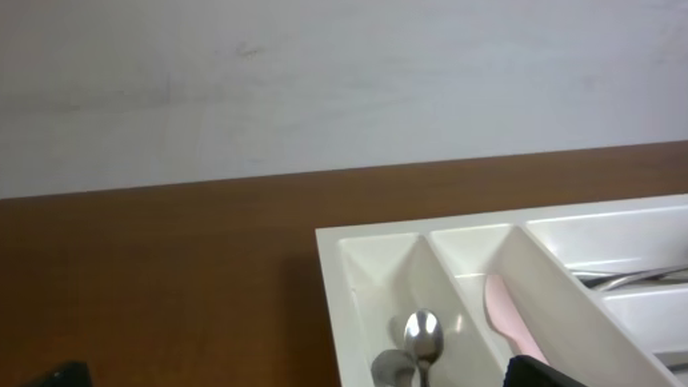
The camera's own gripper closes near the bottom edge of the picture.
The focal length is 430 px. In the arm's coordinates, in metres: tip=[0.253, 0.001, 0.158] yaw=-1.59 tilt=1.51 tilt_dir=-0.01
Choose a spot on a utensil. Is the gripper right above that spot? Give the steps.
Utensil: at (394, 367)
Where the gripper would land: below the image
Gap right in the image ≈ 0.053 m
Gap up in the image ≈ 0.150 m
Image right, in the arm's axes = (cos(yaw), sin(yaw)) = (cos(-1.59), sin(-1.59)) = (-0.019, -1.000)
Image up, in the arm's axes = (-sin(yaw), cos(yaw)) = (1.000, -0.019)
Move = gap right × image right + gap up × image up = 0.053 × (-0.019, -1.000) + 0.150 × (1.000, -0.019) = (0.149, -0.056) m
Target = tip + move = (0.253, 0.001) + (0.149, -0.056) = (0.402, -0.055) m
Length of the move = √(0.149² + (-0.056)²) = 0.159 m
Lined up (within 0.02 m)? 0.159 ≥ 0.02, so no
